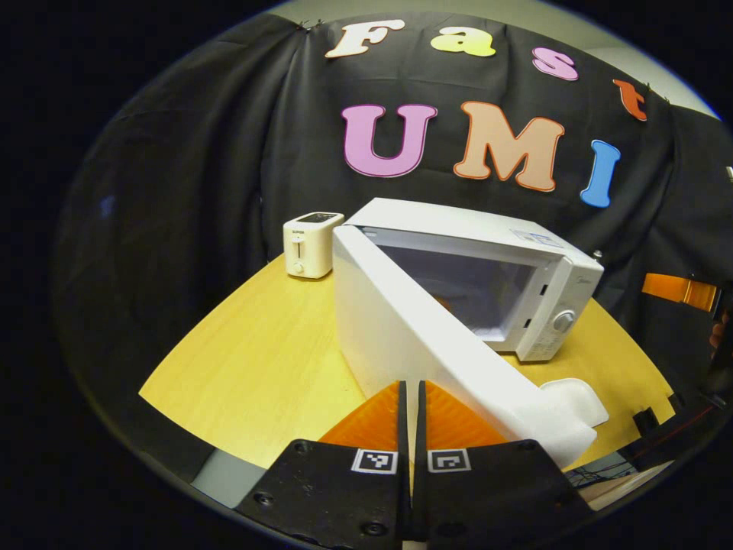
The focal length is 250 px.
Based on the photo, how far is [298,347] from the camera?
1.363ft

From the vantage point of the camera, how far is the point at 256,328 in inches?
17.82

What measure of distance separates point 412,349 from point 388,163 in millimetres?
719

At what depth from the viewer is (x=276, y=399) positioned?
303mm

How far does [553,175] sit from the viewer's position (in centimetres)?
52.7

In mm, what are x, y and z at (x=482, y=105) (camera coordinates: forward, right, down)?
(495, 306, -580)

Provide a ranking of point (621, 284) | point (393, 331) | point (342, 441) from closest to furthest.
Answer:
point (342, 441), point (393, 331), point (621, 284)

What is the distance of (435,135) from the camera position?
0.602 meters

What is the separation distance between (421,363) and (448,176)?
0.684 meters

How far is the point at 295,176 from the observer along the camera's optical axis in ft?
2.598

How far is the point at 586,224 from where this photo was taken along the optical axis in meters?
0.551

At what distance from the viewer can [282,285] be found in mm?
623

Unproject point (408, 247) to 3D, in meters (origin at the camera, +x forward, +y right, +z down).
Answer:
(0.320, 0.055, -0.042)

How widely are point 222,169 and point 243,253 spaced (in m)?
0.359

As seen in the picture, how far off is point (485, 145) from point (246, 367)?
0.842 metres

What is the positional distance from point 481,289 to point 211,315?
631 mm

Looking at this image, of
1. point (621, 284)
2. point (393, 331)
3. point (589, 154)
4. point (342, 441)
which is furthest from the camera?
point (621, 284)

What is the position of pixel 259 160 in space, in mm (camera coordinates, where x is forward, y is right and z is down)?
(750, -415, -467)

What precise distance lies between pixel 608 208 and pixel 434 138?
661 millimetres

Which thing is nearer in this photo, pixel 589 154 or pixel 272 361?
pixel 272 361

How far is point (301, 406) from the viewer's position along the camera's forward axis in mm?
299

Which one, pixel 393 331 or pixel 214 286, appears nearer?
pixel 393 331

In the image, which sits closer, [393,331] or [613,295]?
[393,331]
